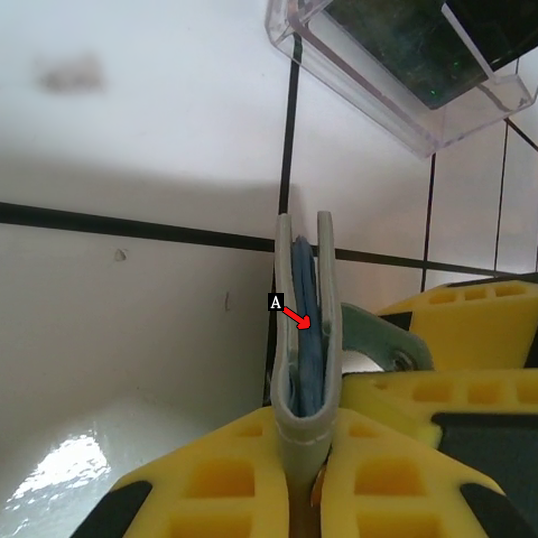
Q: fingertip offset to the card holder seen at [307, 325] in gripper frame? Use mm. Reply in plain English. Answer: For the tool tip to get to the card holder seen at [307, 325], move it 0 mm right, 25 mm up and 4 mm forward.
